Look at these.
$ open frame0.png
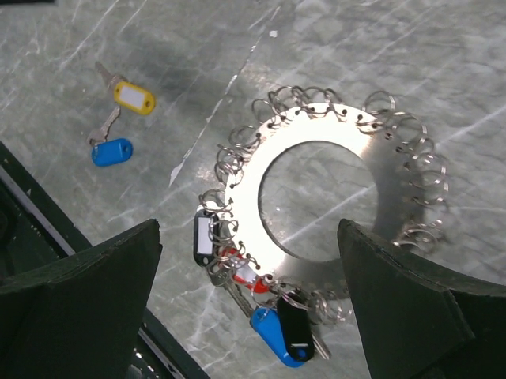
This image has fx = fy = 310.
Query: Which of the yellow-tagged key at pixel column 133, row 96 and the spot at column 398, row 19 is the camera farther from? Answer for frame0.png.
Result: yellow-tagged key at pixel column 133, row 96
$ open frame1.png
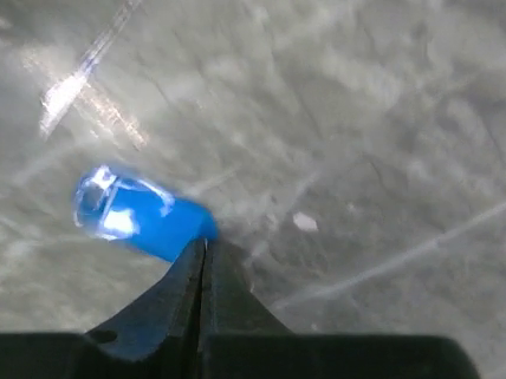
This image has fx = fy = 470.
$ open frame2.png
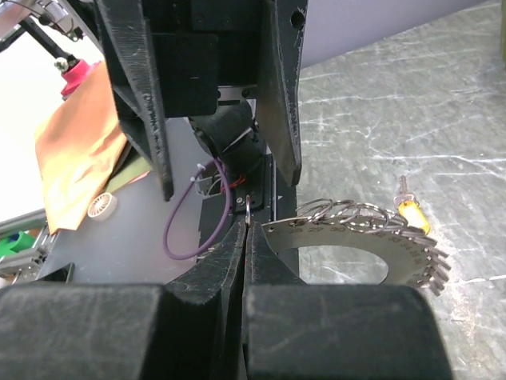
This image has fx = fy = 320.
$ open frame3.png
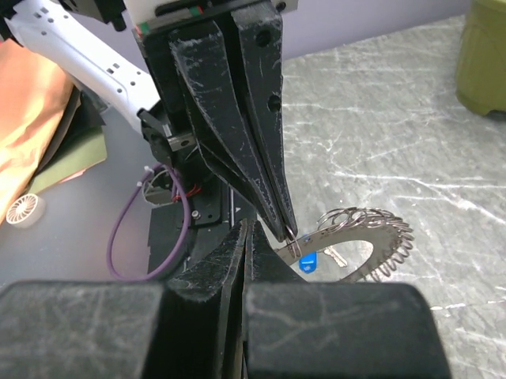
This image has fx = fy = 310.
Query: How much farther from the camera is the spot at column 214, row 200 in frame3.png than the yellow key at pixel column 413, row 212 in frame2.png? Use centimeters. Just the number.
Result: 8.6
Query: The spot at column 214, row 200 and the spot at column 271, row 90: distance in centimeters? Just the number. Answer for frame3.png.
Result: 32.1
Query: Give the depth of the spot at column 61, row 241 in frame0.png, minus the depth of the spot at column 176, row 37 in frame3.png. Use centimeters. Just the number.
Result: 19.8
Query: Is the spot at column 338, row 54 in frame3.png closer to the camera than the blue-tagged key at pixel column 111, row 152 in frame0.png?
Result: no
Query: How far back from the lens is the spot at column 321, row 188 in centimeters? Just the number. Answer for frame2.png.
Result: 45.9
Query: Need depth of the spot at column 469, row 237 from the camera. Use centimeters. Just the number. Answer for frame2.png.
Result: 33.2
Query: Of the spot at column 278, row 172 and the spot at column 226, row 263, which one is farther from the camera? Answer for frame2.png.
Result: spot at column 278, row 172
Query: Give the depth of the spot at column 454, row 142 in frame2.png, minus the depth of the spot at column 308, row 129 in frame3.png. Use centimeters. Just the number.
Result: -9.9
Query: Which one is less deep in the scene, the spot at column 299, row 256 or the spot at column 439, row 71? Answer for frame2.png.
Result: spot at column 299, row 256
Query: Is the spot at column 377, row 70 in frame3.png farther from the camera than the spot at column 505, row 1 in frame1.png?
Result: yes
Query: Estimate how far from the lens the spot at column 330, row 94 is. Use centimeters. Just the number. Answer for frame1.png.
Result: 14.2
